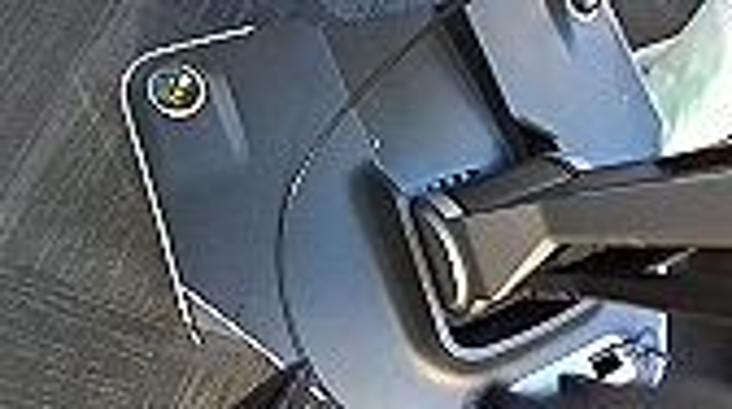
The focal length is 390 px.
1. Could you estimate how far the spot at <19, 380> is from the camera?
A) 1.368 meters B) 0.889 meters C) 0.578 meters
C
2. Depth of the spot at <80, 267> from the viewer?
A) 0.608 meters B) 0.193 meters C) 1.080 meters D) 0.342 meters
A
3. Any idea how far the spot at <119, 267> is from the spot at <80, 267>?
A) 0.564 meters B) 0.119 meters C) 0.055 meters D) 0.259 meters
C
